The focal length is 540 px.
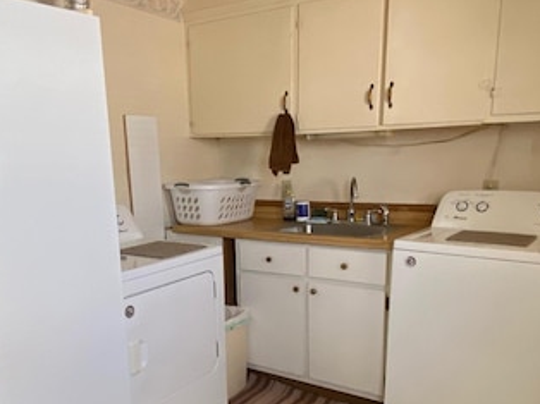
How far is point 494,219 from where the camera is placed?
8.67ft

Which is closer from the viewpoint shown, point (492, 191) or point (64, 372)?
point (64, 372)

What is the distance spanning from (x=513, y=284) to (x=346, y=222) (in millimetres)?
1157

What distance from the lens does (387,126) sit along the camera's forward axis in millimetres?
2741

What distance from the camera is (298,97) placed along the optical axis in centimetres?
299

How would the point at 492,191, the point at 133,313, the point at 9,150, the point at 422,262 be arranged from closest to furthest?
the point at 9,150
the point at 133,313
the point at 422,262
the point at 492,191

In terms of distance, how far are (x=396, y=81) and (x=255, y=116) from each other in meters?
0.81

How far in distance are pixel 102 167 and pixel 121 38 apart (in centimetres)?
148

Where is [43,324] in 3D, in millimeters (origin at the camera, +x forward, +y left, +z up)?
(1494, 661, -356)

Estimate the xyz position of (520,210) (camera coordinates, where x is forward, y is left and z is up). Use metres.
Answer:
(2.59, -1.15, -0.05)

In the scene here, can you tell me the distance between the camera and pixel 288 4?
297 centimetres

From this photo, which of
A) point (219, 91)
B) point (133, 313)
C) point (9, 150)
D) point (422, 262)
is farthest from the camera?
point (219, 91)

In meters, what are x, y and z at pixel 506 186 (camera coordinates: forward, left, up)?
(2.77, -1.15, 0.06)

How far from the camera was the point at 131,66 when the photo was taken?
2989mm

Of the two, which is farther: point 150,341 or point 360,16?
point 360,16

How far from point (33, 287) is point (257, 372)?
180 cm

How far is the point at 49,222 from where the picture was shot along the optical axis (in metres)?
1.52

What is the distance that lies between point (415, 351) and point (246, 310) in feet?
3.03

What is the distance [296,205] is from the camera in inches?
125

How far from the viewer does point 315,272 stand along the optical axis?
2.68m

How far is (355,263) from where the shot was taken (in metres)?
2.57

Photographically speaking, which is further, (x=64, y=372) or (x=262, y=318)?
(x=262, y=318)

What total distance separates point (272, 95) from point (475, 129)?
41.6 inches
